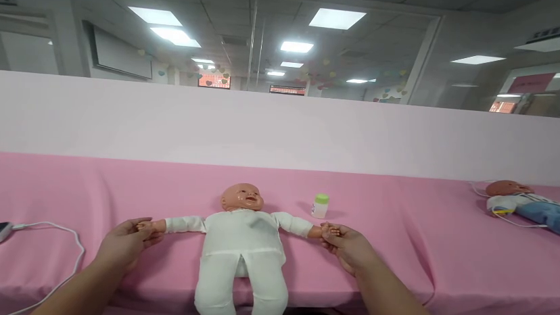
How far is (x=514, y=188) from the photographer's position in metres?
1.065

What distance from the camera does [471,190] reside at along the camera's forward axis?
1176 millimetres

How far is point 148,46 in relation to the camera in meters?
3.651

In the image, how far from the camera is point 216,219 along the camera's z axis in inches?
20.70

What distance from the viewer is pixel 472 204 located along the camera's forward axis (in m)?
0.976

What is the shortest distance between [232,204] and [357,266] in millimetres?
323

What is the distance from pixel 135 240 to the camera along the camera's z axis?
389mm

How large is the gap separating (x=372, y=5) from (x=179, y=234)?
2876mm

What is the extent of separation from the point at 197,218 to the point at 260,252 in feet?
0.703

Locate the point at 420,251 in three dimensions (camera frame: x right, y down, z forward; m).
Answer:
(0.339, 0.304, 0.558)

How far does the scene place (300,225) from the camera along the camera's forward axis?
20.43 inches

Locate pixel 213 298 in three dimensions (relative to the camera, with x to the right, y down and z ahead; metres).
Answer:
(-0.107, 0.300, 0.336)

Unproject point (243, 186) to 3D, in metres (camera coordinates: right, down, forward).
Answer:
(-0.108, 0.112, 0.617)

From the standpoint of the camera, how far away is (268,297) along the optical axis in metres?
0.352

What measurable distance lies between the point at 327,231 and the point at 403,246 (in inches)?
8.53

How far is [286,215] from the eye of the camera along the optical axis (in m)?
0.554
